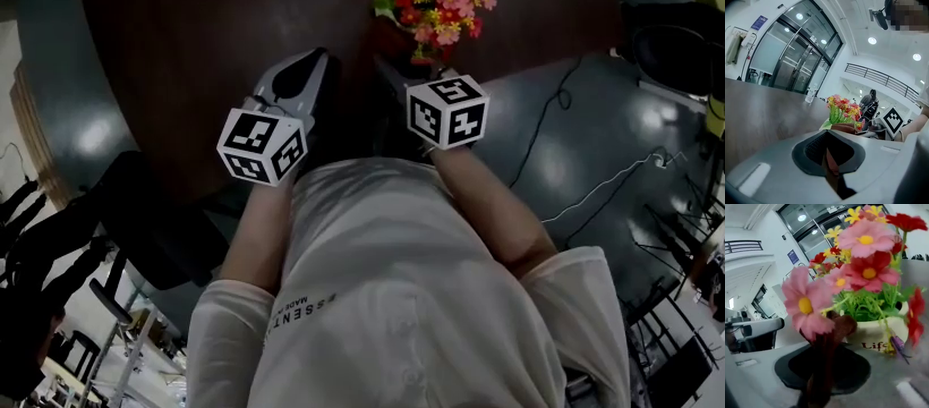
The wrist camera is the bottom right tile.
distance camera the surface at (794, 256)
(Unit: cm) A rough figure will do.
198 cm
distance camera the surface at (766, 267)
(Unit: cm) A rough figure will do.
214 cm
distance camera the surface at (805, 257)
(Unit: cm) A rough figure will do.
212 cm
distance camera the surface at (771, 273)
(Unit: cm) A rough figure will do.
234 cm
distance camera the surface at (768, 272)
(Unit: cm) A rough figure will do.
233 cm
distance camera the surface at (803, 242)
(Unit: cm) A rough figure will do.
198 cm
